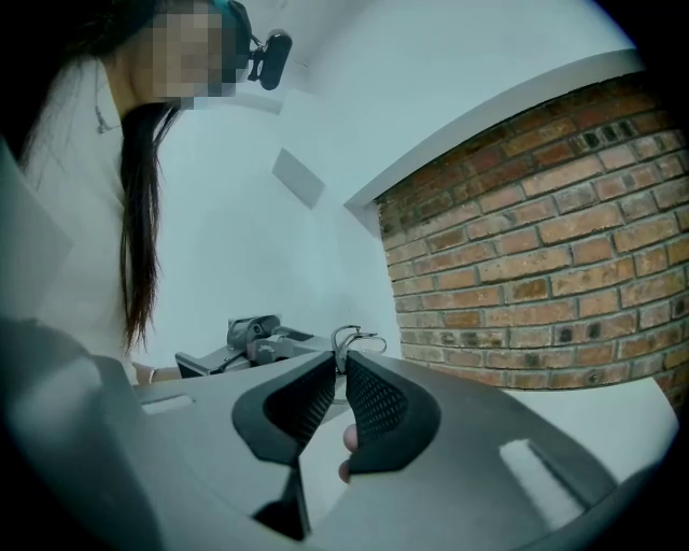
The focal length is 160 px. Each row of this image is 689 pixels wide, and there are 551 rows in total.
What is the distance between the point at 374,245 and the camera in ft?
2.059

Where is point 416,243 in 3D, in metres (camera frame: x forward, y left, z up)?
(0.529, -0.243, 0.099)

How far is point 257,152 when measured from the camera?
1.865 feet

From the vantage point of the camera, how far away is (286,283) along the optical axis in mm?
537

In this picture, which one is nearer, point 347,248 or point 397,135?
point 397,135

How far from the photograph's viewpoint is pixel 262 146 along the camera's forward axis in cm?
58.2

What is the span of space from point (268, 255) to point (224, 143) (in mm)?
576

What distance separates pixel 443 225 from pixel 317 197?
472mm

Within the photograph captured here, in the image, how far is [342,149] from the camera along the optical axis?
514mm

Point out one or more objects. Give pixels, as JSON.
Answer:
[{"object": "glasses", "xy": [355, 340]}]

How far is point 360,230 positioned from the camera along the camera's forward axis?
609mm

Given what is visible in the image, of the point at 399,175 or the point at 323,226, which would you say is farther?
the point at 323,226

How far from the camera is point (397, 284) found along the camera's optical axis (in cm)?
59.6

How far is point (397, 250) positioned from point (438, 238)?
161 millimetres

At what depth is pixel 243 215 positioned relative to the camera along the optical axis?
507 mm

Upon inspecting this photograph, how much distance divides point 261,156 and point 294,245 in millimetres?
446

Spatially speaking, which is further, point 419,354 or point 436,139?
point 419,354

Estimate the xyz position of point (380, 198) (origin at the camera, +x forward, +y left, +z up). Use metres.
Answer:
(0.645, -0.148, 0.313)
